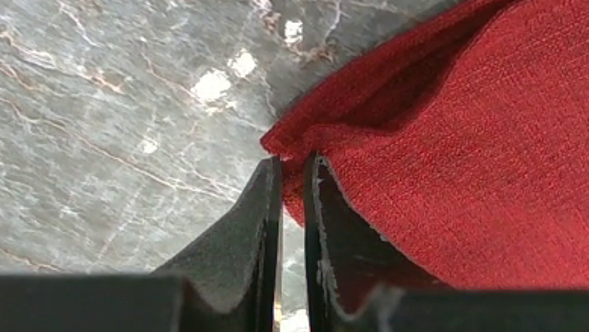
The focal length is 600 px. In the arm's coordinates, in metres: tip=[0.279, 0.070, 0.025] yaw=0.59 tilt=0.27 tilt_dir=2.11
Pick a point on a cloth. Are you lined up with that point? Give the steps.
Cloth: at (570, 132)
Going straight down, the gripper lands at: (293, 130)
Gap right in the picture ≈ 0.075 m
Gap up in the picture ≈ -0.001 m
Picture right, in the arm's axes = (cos(yaw), sin(yaw)) = (cos(0.59), sin(0.59)) = (0.831, 0.556)
Picture up, in the arm's axes = (-sin(yaw), cos(yaw)) = (-0.556, 0.831)
Move = gap right × picture right + gap up × picture up = 0.075 × (0.831, 0.556) + (-0.001) × (-0.556, 0.831) = (0.063, 0.041) m
New position = tip + move = (0.279, 0.070) + (0.063, 0.041) = (0.342, 0.111) m
Length of the move = √(0.063² + 0.041²) = 0.075 m
Lined up (within 0.02 m)? 0.075 ≥ 0.02, so no
